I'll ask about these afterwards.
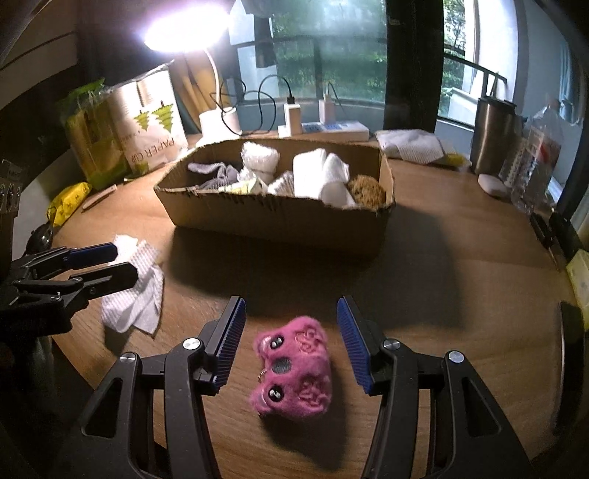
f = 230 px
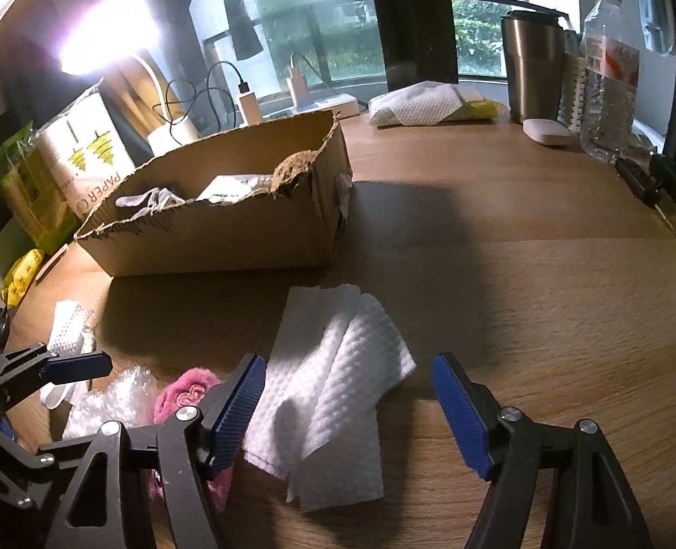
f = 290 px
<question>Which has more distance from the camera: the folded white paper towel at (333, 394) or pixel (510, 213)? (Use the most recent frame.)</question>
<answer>pixel (510, 213)</answer>
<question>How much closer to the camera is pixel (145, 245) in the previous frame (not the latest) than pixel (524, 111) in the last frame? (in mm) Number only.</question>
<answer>50</answer>
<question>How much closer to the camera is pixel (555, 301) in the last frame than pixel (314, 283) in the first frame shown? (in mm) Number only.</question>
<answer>75</answer>
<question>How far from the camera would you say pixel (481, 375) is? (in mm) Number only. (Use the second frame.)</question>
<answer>119</answer>
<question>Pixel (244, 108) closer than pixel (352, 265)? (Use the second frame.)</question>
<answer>No</answer>
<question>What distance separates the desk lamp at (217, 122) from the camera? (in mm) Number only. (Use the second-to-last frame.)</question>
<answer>443</answer>
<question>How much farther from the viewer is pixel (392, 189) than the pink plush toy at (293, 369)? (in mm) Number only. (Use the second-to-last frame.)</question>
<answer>61</answer>
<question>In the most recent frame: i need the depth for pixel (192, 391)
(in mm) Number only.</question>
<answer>114</answer>
